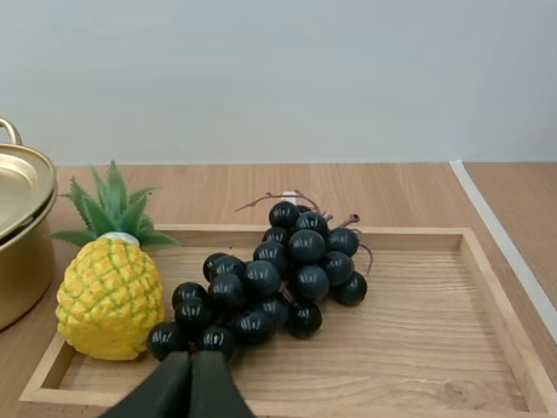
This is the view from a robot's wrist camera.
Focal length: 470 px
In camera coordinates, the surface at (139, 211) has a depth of 0.302 m.
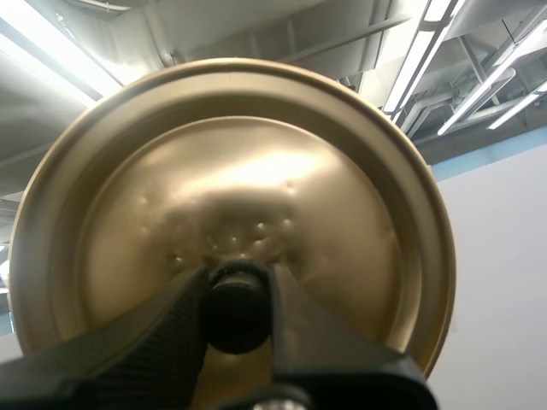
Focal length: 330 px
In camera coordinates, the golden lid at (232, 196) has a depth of 0.134 m.
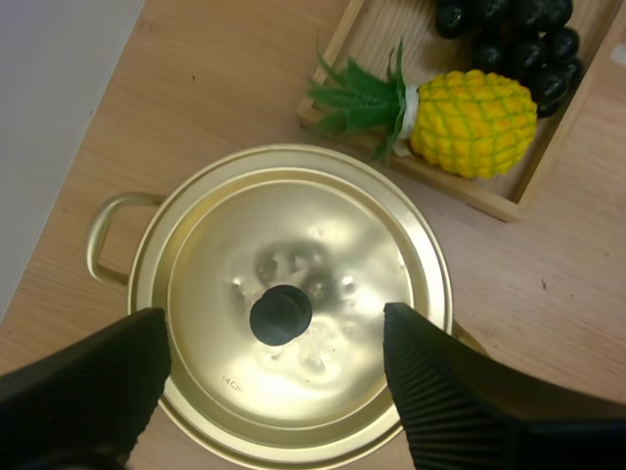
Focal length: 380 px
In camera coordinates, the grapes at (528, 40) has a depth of 0.212 m.
